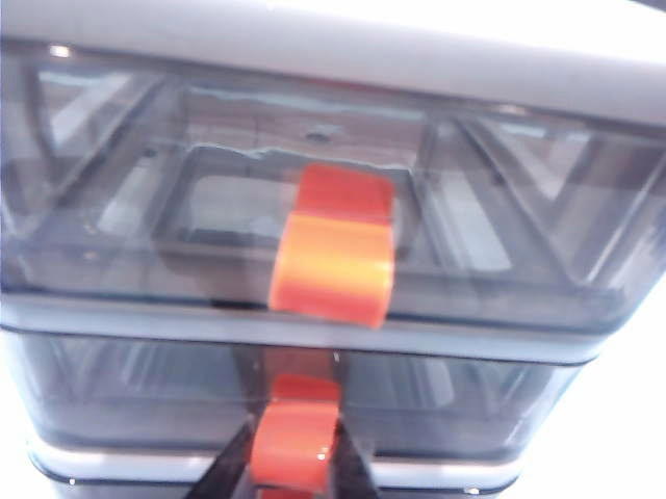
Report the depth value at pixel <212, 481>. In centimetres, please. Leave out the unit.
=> 7.8
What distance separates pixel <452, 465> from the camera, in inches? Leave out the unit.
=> 4.9
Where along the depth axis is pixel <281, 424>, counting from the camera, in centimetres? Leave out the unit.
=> 10.0
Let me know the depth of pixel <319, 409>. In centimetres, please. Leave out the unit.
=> 10.2
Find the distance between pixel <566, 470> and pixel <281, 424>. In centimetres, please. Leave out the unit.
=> 14.8
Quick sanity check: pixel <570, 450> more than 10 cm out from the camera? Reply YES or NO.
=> YES
